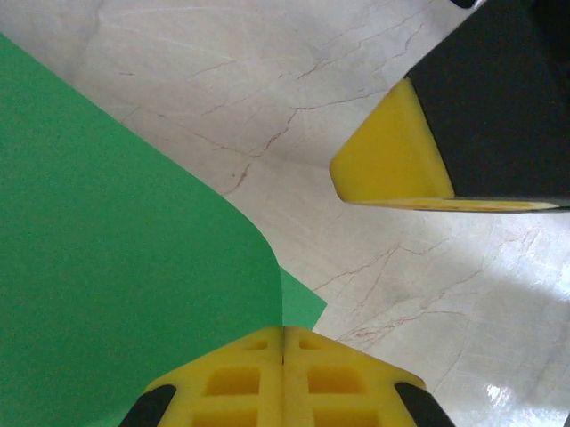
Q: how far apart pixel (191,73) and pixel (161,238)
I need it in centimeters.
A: Roughly 7.2 centimeters
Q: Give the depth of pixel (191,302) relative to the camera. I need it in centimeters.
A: Roughly 13.3 centimeters
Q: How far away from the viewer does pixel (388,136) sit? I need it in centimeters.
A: Roughly 9.8 centimeters
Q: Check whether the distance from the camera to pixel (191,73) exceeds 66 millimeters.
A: Yes
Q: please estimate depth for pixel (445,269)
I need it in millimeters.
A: Roughly 194 millimeters
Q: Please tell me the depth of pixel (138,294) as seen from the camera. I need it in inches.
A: Roughly 5.0 inches
